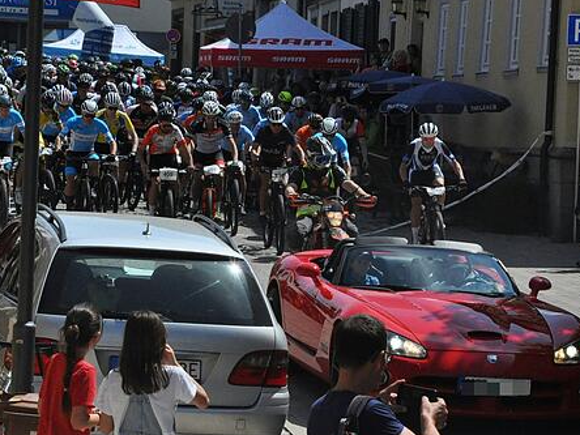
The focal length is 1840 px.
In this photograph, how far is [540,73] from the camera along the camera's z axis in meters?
30.6

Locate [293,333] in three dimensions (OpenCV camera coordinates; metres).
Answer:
(0.02, 0.88, 13.94)

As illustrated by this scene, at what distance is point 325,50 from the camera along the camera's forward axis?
131 ft

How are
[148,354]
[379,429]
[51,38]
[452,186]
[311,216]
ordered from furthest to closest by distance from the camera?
[51,38]
[452,186]
[311,216]
[148,354]
[379,429]

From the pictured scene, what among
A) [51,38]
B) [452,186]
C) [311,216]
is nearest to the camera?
[311,216]

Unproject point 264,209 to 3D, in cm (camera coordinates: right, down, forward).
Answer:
(-35, -11, 2503)

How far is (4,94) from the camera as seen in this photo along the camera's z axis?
79.9 ft

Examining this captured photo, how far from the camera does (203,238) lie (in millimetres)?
10397

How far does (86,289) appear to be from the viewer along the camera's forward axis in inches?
380

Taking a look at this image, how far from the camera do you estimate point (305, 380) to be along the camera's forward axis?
14.0 m

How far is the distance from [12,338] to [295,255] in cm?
656

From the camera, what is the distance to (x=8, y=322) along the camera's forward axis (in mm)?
10080

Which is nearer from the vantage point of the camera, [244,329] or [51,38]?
[244,329]

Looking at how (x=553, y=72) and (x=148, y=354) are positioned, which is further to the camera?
(x=553, y=72)

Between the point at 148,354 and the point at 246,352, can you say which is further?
the point at 246,352

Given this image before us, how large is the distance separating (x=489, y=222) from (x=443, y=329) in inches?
668

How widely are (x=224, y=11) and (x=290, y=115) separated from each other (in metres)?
29.3

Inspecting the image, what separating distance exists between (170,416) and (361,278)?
6.52 meters

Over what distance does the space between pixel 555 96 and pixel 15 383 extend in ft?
71.3

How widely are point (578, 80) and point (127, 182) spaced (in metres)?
7.45

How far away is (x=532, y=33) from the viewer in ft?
103

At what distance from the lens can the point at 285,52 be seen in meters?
39.5

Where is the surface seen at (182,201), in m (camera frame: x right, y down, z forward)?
(-1.52, -0.22, 25.90)
